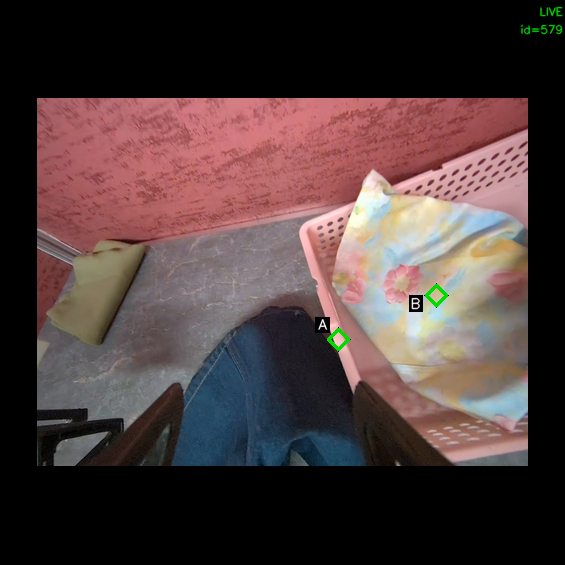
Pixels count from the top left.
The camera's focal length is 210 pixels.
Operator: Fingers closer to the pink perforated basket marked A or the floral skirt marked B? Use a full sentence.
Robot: The hand is nearer to either the floral skirt marked B or the pink perforated basket marked A, and that one is the pink perforated basket.
